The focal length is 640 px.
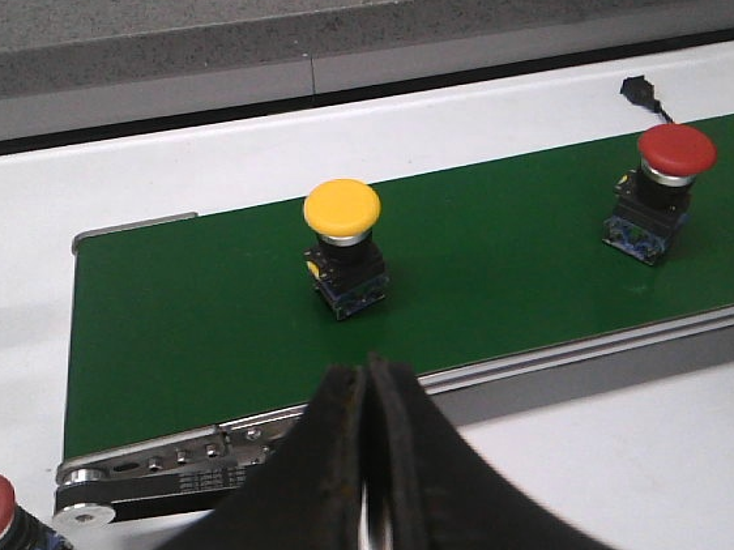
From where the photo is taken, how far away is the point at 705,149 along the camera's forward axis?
1.084 feet

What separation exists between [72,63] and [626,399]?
479 mm

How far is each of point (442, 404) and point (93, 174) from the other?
0.364m

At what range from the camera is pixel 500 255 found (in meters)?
0.389

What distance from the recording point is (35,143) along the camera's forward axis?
56.8cm

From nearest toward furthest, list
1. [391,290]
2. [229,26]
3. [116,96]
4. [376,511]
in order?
[376,511]
[391,290]
[229,26]
[116,96]

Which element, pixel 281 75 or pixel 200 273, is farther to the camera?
pixel 281 75

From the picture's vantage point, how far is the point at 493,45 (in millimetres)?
582

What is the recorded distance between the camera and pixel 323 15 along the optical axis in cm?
51.9

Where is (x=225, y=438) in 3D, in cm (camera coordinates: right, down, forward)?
(-7.2, 8.2, 32.6)

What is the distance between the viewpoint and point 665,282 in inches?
14.59

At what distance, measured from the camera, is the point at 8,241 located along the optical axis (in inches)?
19.61

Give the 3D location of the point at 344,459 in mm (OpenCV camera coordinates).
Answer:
(-3, 23, 82)

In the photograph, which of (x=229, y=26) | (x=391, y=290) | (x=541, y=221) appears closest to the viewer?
(x=391, y=290)

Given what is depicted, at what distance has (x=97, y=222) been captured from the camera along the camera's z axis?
0.508m

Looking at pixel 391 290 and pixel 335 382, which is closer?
pixel 335 382

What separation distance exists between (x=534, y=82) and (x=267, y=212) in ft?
1.060

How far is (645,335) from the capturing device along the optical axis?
0.358 meters

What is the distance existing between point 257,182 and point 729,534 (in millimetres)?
402

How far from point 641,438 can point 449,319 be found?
13.9cm

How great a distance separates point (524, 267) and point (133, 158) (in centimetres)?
35.4

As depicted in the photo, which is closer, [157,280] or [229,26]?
[157,280]

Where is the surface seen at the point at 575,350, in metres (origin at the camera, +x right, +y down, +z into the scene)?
(0.114, 0.041, 0.353)
